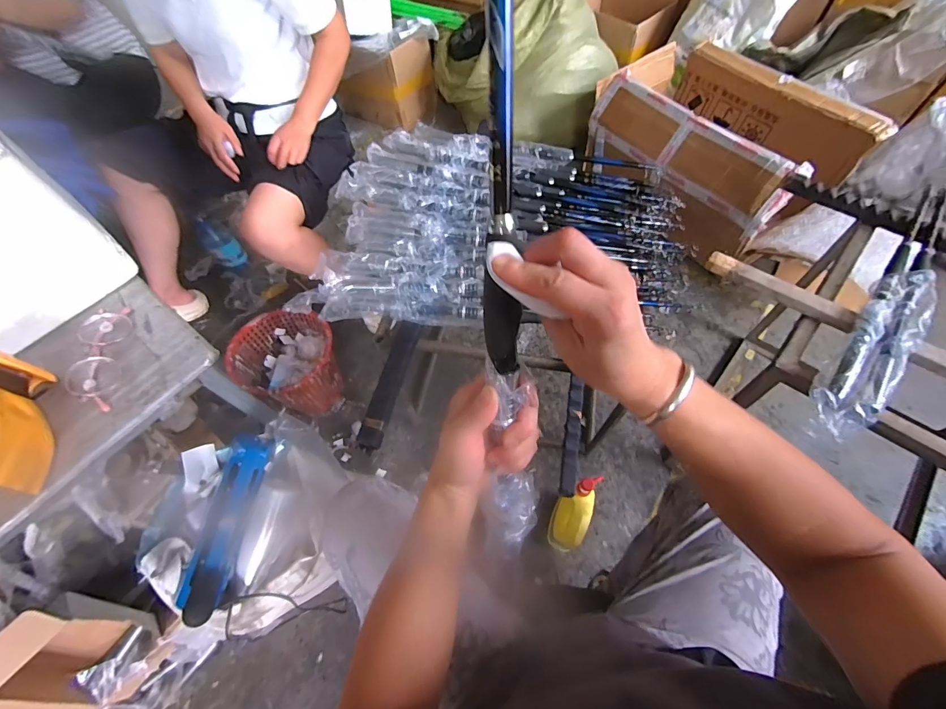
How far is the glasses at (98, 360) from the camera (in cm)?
45.9
